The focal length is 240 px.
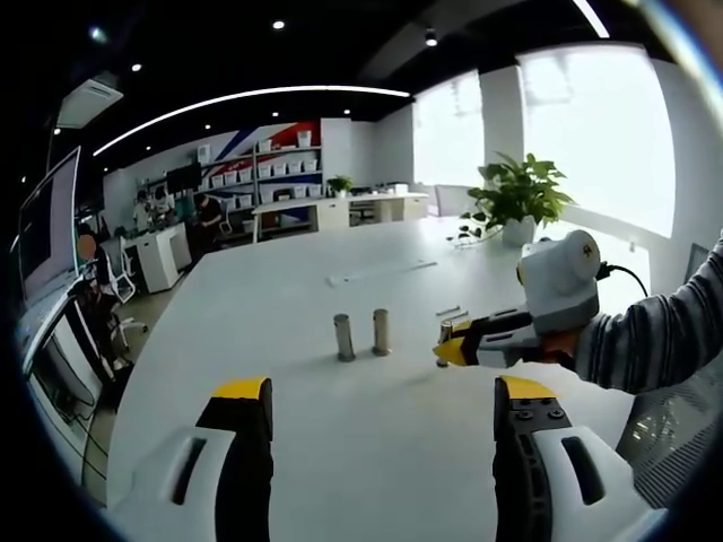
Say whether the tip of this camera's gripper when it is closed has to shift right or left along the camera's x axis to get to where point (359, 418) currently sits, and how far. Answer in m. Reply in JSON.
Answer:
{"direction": "left", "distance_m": 0.022}

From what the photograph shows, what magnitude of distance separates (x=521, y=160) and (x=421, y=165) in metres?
2.243

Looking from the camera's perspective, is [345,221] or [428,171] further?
[428,171]

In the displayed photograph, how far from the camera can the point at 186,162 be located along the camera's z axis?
3.682 meters

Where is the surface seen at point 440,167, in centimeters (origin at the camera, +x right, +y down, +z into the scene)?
(103.9, -181.0, 358.7)

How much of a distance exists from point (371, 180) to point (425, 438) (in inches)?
227.98

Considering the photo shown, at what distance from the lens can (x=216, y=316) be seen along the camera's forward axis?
0.408m

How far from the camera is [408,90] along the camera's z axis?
139.91 inches

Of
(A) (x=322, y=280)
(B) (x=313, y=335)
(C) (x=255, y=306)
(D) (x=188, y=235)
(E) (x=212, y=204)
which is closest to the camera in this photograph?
(B) (x=313, y=335)

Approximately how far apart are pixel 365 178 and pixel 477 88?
11.298 feet

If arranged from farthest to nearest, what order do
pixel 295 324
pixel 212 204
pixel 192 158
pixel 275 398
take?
1. pixel 192 158
2. pixel 212 204
3. pixel 295 324
4. pixel 275 398

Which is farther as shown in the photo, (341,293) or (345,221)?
(345,221)

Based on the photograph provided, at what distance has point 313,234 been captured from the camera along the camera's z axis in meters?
1.070

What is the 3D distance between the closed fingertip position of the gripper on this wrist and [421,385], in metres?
0.170

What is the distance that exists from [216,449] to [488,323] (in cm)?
25.2

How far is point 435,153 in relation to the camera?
141.64 inches

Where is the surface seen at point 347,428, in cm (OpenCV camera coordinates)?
(-3.1, 15.7, 20.9)

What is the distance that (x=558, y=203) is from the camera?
664 mm

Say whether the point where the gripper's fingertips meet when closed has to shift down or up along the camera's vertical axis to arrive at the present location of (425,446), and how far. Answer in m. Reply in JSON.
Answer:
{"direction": "down", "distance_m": 0.105}

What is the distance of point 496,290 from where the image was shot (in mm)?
479

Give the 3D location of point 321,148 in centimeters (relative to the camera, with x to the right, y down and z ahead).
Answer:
(-124.5, -284.7, 466.4)

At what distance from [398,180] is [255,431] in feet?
17.036

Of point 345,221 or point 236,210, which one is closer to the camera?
point 345,221

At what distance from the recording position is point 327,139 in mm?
4713

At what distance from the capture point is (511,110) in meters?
1.909

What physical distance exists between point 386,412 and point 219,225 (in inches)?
164.17

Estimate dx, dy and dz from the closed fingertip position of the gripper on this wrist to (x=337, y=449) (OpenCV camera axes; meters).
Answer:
(-0.042, 0.109, 0.068)
